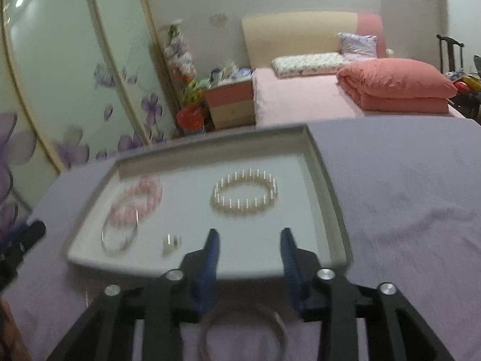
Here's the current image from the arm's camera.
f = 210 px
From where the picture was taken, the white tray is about 307 mm away.
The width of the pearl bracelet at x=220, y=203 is 77 mm.
